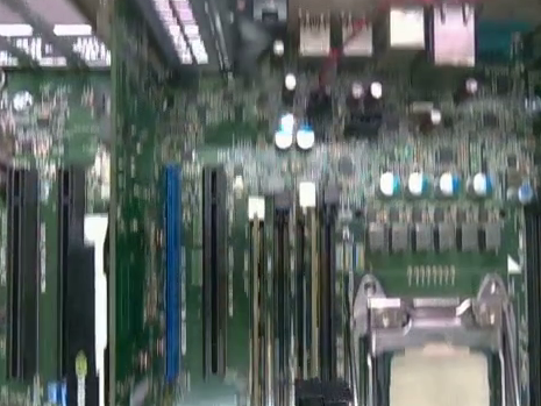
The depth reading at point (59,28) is seventeen centimetres.
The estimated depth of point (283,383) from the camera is twenty centimetres.
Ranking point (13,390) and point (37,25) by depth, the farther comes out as point (13,390).
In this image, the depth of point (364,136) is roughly twenty-one centimetres.
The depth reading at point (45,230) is twenty centimetres.
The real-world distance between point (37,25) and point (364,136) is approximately thirteen centimetres.
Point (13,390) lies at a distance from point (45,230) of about seven centimetres.
